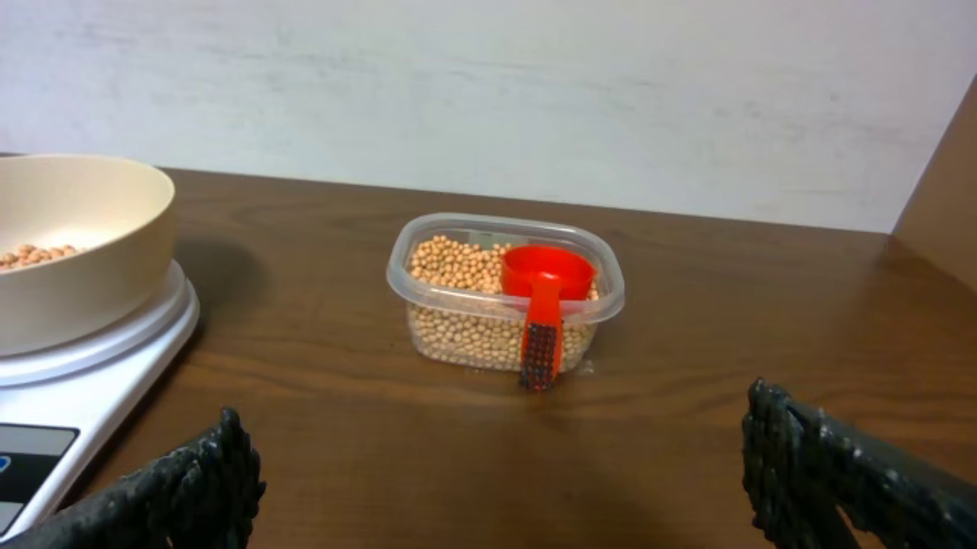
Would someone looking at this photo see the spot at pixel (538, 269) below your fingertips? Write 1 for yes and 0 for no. 0
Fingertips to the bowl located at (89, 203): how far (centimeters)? 39.5 cm
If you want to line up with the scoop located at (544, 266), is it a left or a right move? right
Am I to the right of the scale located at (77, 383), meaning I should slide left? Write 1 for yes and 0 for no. 1
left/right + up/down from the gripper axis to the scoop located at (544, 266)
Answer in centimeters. 4.3 cm right, 7.7 cm down
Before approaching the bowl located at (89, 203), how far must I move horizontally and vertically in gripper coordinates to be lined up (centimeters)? 28.7 cm left, 3.1 cm down
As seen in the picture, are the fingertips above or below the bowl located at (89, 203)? below
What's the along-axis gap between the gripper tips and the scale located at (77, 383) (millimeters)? 151 mm
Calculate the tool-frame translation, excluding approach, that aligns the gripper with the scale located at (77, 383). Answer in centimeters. 23.0 cm left, 10.1 cm down
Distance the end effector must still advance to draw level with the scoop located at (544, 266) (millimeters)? 264 mm
